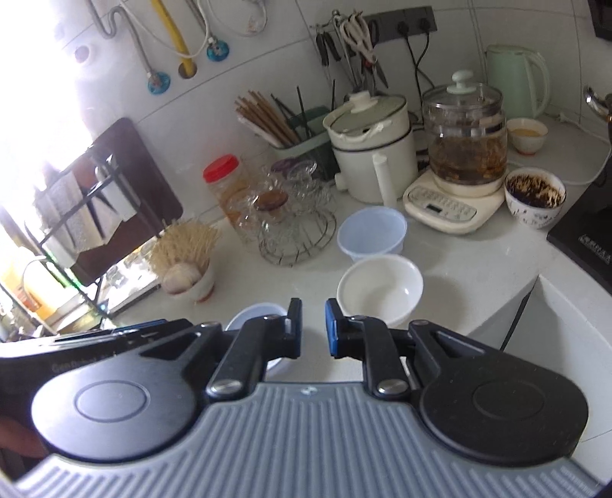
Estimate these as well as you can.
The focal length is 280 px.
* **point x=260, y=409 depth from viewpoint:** 48 millimeters
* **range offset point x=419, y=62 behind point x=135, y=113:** 148 millimeters
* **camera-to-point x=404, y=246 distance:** 482 millimeters
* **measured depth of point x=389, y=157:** 508 millimeters
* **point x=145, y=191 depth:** 596 millimeters
